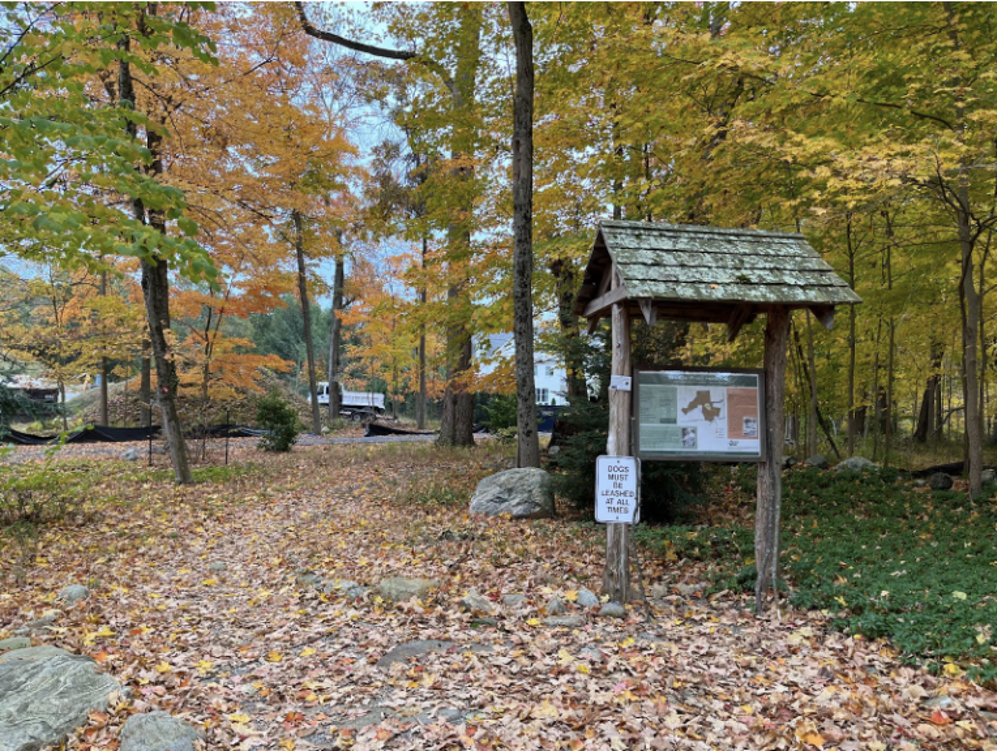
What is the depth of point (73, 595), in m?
5.758
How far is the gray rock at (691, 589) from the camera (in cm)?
609.8
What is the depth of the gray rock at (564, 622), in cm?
521.1
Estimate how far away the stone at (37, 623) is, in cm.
499.6
